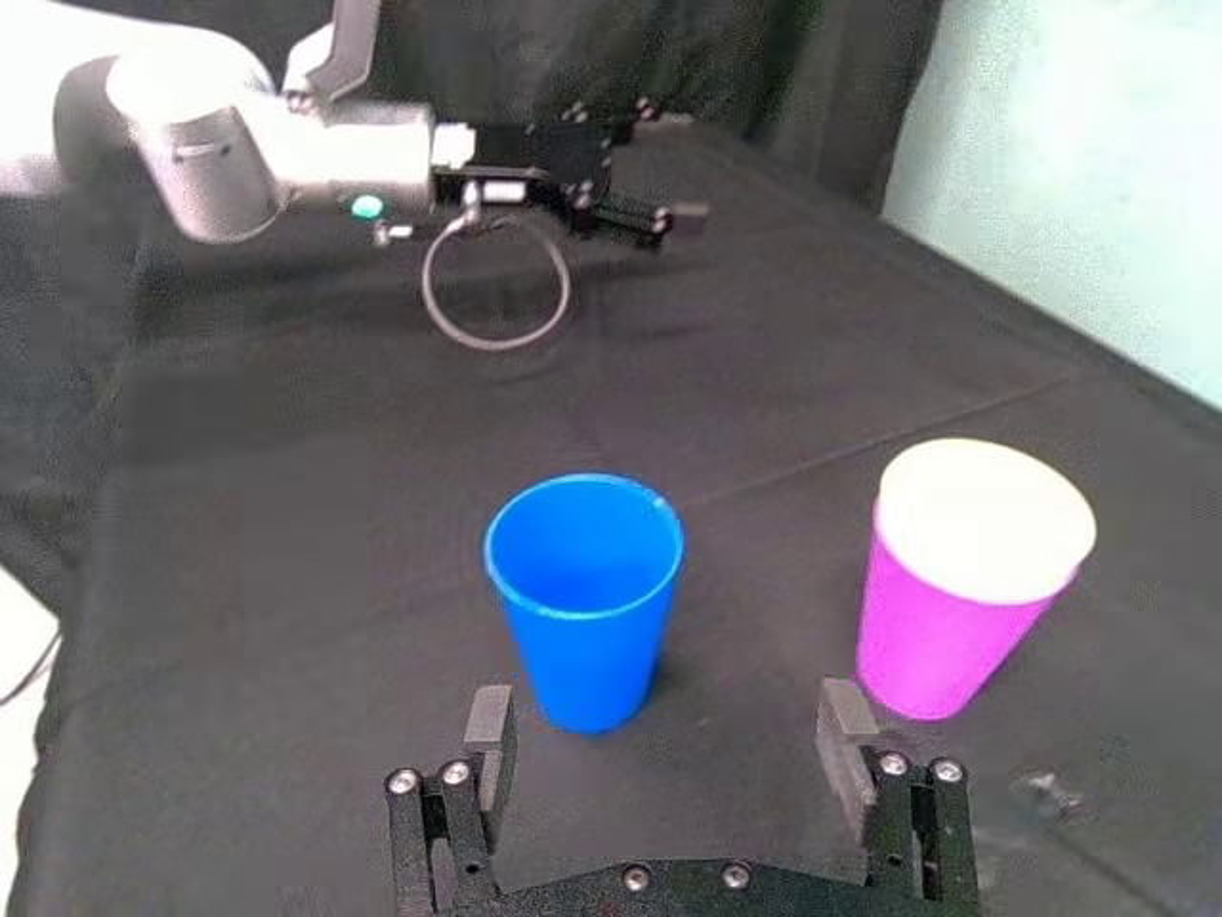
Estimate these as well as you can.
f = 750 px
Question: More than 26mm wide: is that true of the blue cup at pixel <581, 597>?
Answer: yes

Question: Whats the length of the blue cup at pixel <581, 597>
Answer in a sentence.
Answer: The actual length of the blue cup at pixel <581, 597> is close to 89mm.

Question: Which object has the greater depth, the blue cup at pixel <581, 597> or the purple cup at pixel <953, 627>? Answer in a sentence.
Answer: When the blue cup at pixel <581, 597> and the purple cup at pixel <953, 627> are compared by camera distance, the farther is the blue cup.

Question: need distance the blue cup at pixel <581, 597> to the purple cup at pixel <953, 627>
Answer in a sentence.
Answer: The estimated distance from the purple cup at pixel <953, 627> to the blue cup at pixel <581, 597> is 135mm.

